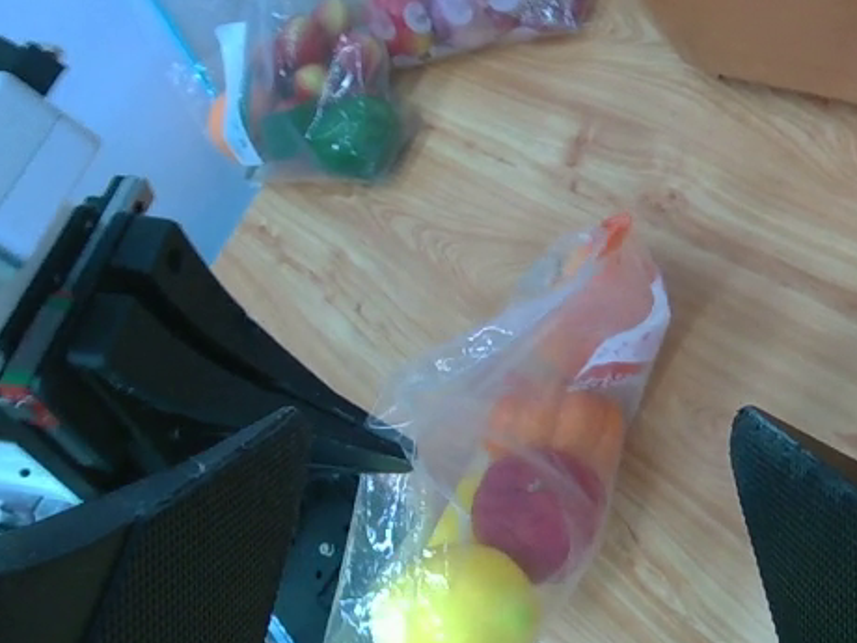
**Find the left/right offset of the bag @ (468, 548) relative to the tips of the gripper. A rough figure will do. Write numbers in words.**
left by two centimetres

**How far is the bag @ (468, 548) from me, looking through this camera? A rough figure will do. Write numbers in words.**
twenty-nine centimetres

